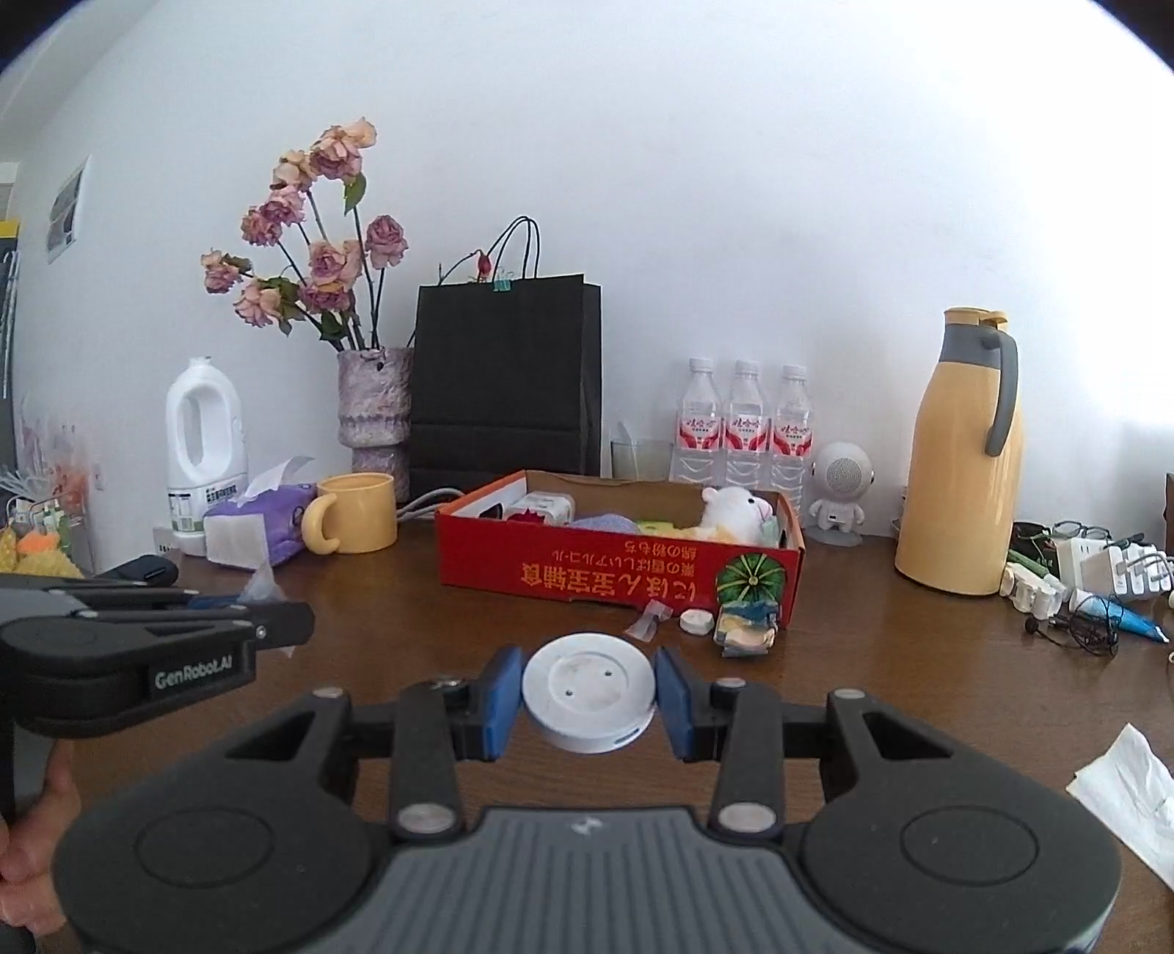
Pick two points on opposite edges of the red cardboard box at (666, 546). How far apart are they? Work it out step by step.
True size ~ 32.6 cm
Edges: (436, 520), (802, 562)
Apparent size = sqrt((802 - 436)**2 + (562 - 520)**2) = 368 px
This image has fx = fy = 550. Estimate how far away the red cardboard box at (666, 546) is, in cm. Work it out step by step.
Depth = focal length * true size / apparent size = 550 * 32.6 / 368 = 48.7 cm
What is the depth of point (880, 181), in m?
0.588
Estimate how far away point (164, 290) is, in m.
0.948
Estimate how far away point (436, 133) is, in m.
0.721
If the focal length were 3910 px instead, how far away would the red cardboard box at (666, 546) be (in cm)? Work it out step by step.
Depth = focal length * true size / apparent size = 3910 * 32.6 / 368 = 346.4 cm
